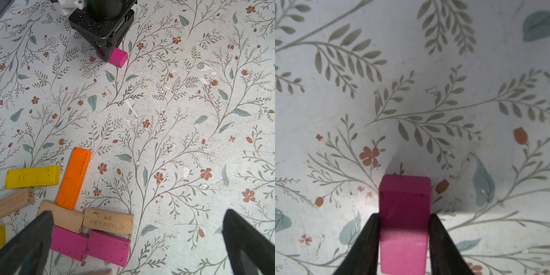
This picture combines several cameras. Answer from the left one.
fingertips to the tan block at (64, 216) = 21.9cm.
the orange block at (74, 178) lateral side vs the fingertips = Left.
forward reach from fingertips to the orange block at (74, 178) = 14.7cm.
